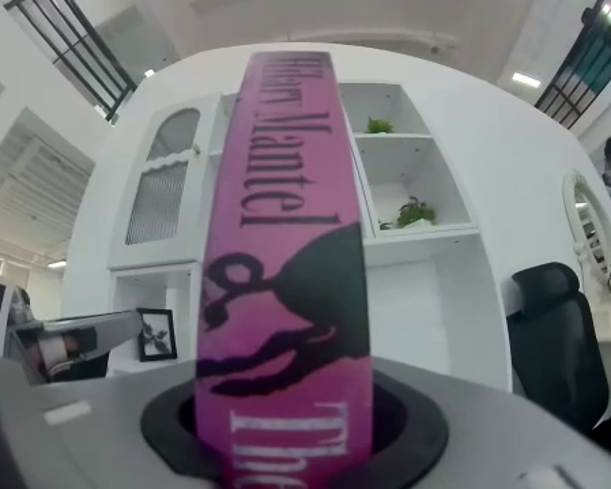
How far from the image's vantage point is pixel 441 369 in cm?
52.9

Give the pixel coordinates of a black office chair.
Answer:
[554, 343]

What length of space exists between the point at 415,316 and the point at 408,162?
0.513 meters

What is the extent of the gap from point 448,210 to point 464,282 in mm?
210

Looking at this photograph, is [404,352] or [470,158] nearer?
[404,352]

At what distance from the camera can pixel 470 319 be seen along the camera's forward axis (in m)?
0.464

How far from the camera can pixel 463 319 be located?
19.38 inches

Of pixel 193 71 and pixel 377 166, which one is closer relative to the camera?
pixel 377 166

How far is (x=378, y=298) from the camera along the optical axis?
62.1 centimetres

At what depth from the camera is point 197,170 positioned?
1.652ft

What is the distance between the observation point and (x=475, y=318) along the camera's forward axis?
1.458ft

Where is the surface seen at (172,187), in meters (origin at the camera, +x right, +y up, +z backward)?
(-0.367, 0.161, -0.498)

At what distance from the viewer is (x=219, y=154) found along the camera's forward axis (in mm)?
543

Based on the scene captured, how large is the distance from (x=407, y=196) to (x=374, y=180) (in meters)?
0.137

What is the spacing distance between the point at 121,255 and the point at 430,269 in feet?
3.080

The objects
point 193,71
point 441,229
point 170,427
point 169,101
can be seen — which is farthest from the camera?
point 193,71

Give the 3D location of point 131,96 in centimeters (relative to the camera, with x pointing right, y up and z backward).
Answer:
(-198.7, 174.4, -162.4)

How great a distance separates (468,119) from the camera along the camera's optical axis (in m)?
0.865
